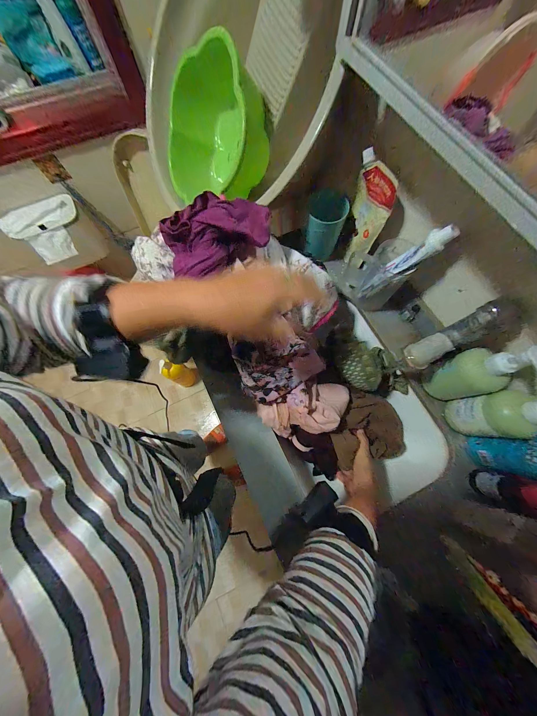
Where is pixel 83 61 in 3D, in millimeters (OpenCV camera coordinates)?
(-715, -1145, 886)

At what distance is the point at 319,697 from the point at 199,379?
4.006 ft

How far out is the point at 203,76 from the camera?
0.453 metres

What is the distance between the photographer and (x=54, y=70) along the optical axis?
772 mm

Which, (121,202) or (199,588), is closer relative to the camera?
(199,588)

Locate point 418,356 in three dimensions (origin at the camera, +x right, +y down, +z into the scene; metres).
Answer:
(0.232, -0.002, 0.354)

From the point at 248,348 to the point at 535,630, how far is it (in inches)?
19.46

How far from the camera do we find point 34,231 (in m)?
0.911

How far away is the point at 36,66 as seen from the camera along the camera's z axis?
76.8 cm

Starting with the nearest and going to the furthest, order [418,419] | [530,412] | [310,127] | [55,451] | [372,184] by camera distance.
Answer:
1. [55,451]
2. [530,412]
3. [310,127]
4. [372,184]
5. [418,419]

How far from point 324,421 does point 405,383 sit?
208mm

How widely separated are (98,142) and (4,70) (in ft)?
1.071

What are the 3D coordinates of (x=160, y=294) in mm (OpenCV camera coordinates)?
(-109, -64, 232)

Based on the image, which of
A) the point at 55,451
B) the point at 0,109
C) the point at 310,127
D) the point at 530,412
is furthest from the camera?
the point at 0,109

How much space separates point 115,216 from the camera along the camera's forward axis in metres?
1.069

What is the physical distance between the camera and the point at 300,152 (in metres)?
0.361

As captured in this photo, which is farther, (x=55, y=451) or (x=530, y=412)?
(x=530, y=412)

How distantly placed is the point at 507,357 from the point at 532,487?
22.0cm

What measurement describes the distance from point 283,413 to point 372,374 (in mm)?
177

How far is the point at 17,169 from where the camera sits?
0.836m

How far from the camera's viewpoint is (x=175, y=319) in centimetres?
24.2

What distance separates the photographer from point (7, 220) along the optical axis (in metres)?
0.876
